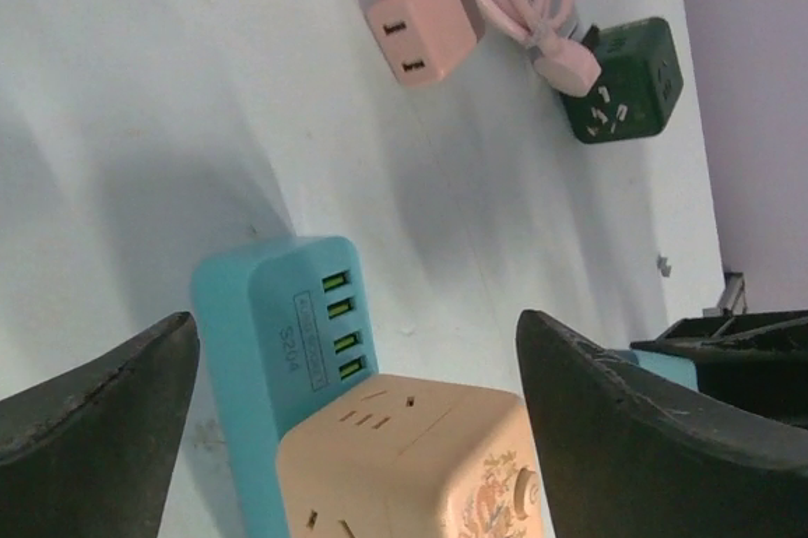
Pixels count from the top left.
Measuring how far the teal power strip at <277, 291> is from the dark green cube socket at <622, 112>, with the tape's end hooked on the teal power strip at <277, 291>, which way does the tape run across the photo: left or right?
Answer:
right
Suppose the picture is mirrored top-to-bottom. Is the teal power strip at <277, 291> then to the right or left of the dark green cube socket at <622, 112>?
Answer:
left
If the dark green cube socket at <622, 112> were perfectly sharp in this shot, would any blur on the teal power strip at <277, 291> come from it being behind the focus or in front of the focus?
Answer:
in front of the focus
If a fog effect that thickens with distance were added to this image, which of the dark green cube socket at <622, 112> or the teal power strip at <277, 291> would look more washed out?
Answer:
the dark green cube socket
